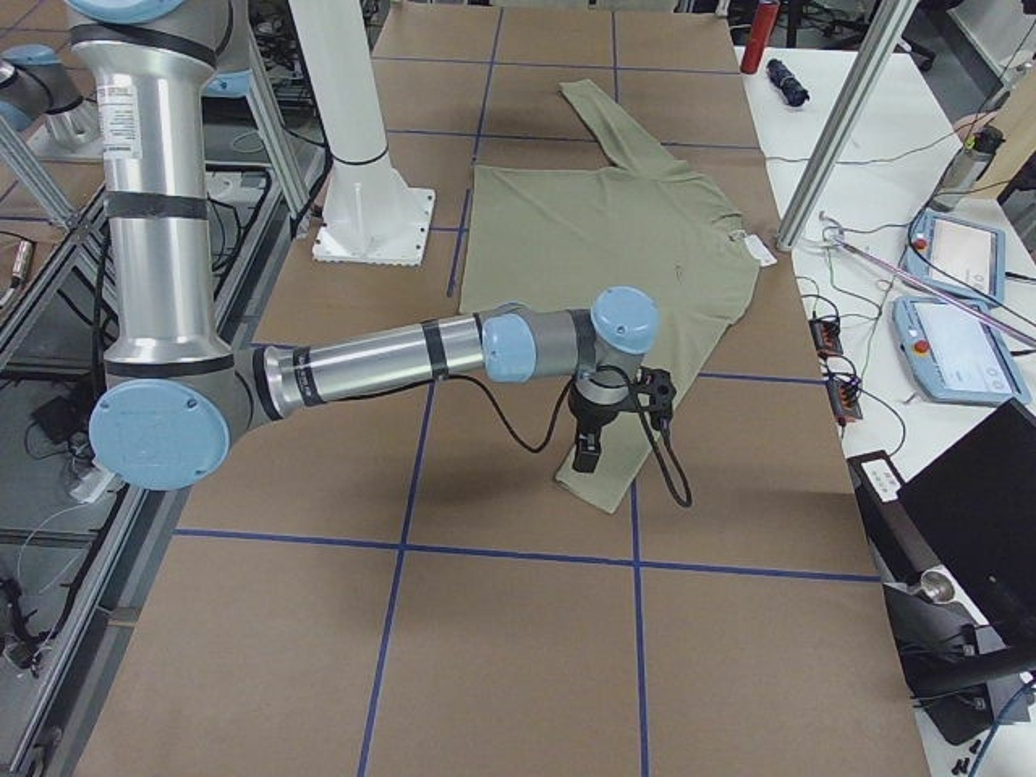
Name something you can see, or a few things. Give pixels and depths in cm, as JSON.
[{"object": "olive green long-sleeve shirt", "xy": [651, 220], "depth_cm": 150.0}, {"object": "red electronics board", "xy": [824, 332], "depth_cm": 137.6}, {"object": "aluminium frame post", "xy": [887, 29], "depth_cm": 102.3}, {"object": "white paper clothing tag", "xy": [756, 246], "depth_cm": 144.0}, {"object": "red cylinder bottle", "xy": [763, 23], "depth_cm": 197.5}, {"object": "long metal reacher stick", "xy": [834, 232], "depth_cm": 162.5}]
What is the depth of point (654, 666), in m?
0.91
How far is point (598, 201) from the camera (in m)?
1.54
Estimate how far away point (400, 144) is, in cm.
168.7
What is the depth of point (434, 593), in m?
0.98
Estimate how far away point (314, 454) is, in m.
1.12
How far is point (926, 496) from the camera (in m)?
0.96
